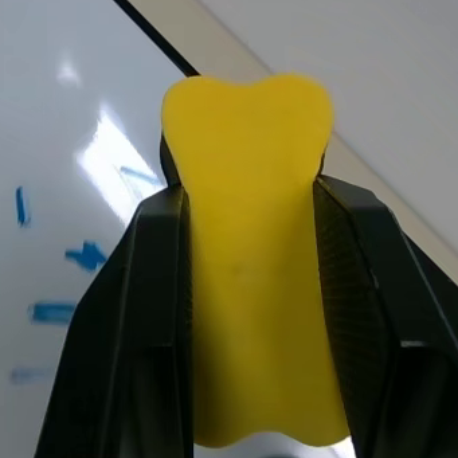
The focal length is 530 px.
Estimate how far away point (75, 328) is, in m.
0.065
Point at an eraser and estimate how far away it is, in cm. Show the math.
Location: (254, 261)
Endpoints: (246, 84), (262, 431)
Apparent size = √((262 - 246)² + (431 - 84)²) = 347 px
Real size ≈ 6.2 cm
Distance = focal length · real size / apparent size = 530 · 6.2 / 347 = 9.5 cm
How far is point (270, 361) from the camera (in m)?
0.086
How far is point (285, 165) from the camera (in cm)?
9.9
